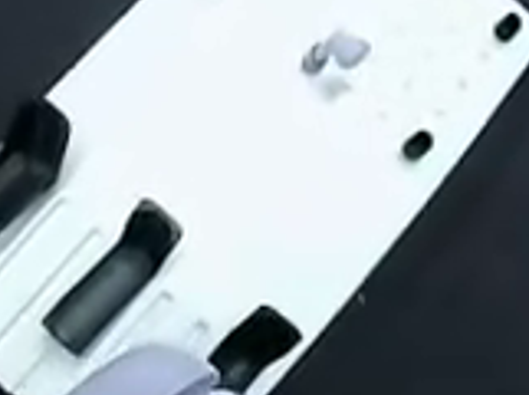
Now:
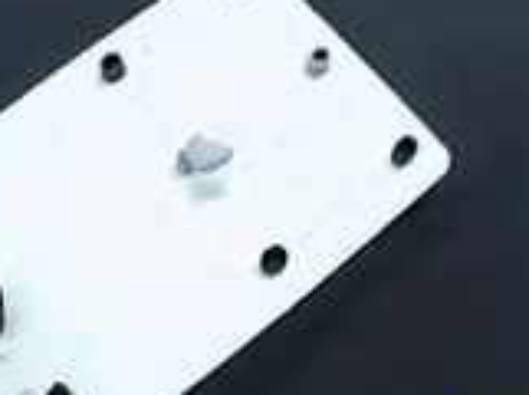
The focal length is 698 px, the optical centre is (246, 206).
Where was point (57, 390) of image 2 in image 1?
[262, 314]
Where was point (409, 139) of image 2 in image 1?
[512, 16]
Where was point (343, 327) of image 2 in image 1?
[485, 199]
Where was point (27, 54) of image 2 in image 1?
out of view
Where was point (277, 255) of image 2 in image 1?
[421, 140]
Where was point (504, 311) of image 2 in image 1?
out of view
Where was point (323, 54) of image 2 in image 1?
out of view
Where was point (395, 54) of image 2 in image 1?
out of view
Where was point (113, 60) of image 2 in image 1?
out of view
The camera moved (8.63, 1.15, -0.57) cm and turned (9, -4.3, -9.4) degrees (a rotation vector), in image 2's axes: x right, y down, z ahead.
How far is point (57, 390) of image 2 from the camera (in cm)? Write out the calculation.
Same point in image 1: (262, 314)
Lens distortion: too large to triangulate
Depth by eye ≈ 24.9 cm
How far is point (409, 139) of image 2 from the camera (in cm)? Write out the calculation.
Same point in image 1: (512, 16)
Lens distortion: too large to triangulate
Depth by eye ≈ 32.1 cm
